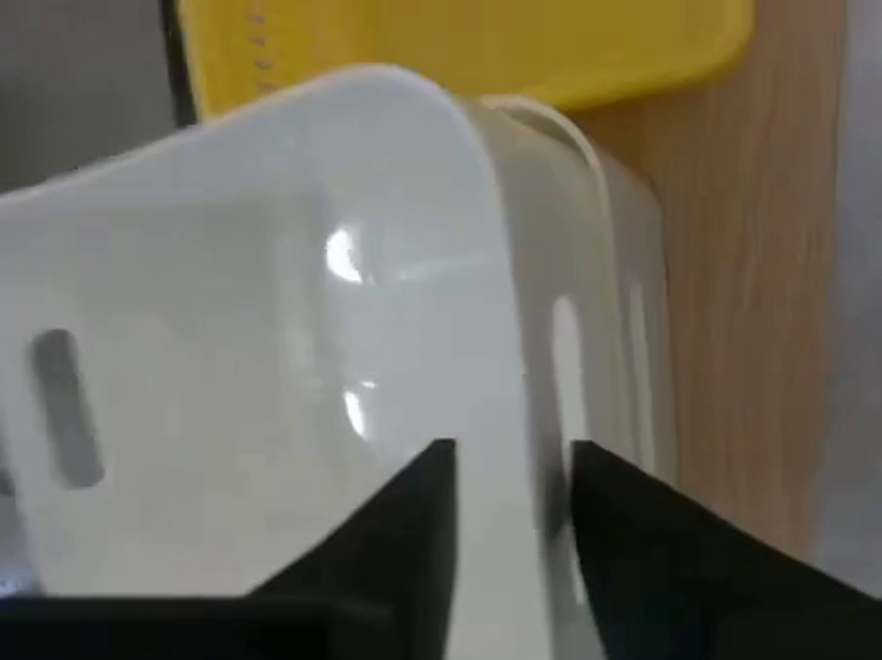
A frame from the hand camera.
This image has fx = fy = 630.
How far away is the yellow basket at 579,55 from the hand's fingertips? Measure in cm. Roughly is fine. Spell it out. nineteen centimetres
